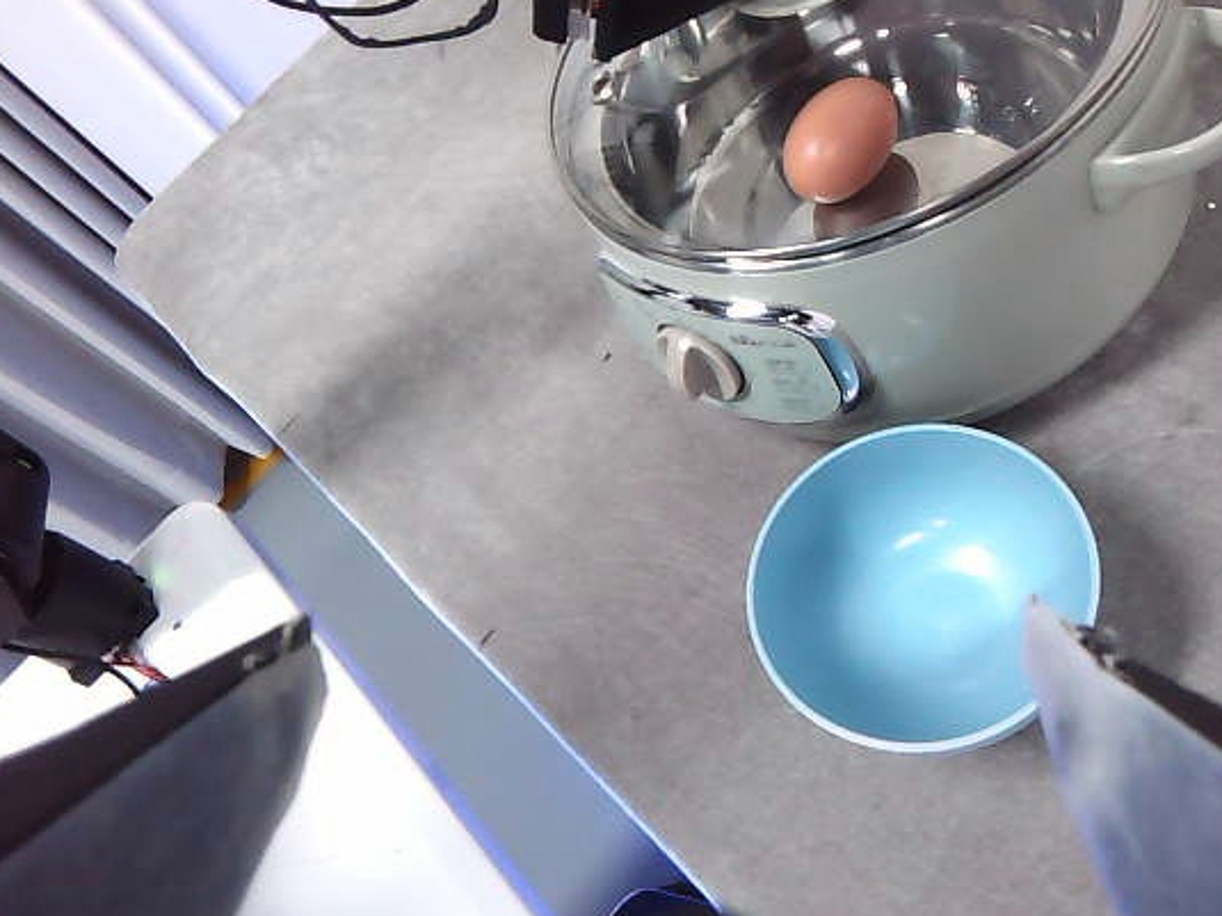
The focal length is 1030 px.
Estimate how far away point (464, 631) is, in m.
0.484
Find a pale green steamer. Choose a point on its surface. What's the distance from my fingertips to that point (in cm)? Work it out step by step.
Where the fingertips would meet: pixel (684, 643), depth ≈ 13.4 cm
Pale green steamer: pixel (978, 334), depth ≈ 36.1 cm
Forward = object depth - fingertip depth = 36.1 - 13.4 = 22.7 cm
Right of the fingertips ≈ 10.3 cm
Down from the fingertips ≈ -6.5 cm
Straight-line distance = √(forward² + right² + down²) = √(22.7² + 10.3² + (-6.5)²) = 25.8 cm
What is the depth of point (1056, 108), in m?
0.430
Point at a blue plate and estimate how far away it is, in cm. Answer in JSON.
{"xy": [921, 585], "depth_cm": 39.8}
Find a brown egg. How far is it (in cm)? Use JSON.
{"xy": [843, 138], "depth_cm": 43.0}
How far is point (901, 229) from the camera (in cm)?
32.4
